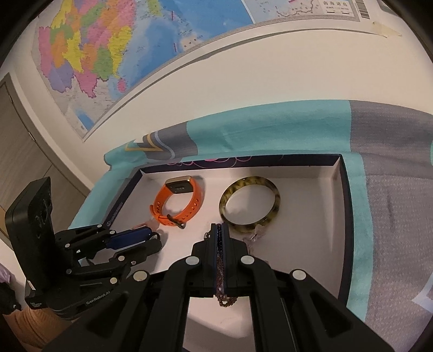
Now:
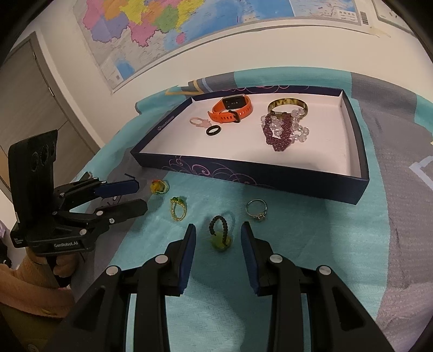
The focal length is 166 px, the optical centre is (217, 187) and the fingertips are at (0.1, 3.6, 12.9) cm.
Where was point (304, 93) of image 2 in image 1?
[277, 165]
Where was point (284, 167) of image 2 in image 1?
out of view
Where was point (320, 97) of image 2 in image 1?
[303, 168]
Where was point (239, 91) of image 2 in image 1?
[186, 166]
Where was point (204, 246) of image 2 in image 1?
out of view
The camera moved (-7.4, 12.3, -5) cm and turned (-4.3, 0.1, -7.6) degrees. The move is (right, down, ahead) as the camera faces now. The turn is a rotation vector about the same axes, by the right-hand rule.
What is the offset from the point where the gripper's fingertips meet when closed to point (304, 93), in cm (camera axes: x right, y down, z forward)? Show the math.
In image 1: (277, 165)
Lens distortion: too large to triangulate
Depth ≈ 20.5 cm
Right of the camera ≈ 13.7 cm
Down from the camera ≈ -14.9 cm
From the fingertips = (right, down, depth) − fingertips = (13.7, -14.9, 20.5) − (0.1, 3.6, 12.9) = (13.6, -18.5, 7.6) cm
Would the fingertips close on that exact spot? no
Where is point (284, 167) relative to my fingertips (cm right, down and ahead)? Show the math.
In image 1: out of view, so can't triangulate
Depth ≈ 11.5 cm
Right of the camera ≈ 5.0 cm
Down from the camera ≈ -1.5 cm
From the fingertips = (right, down, depth) − fingertips = (5.0, -1.5, 11.5) − (0.1, 3.6, 12.9) = (4.9, -5.1, -1.4) cm
Would the fingertips close on that exact spot? no
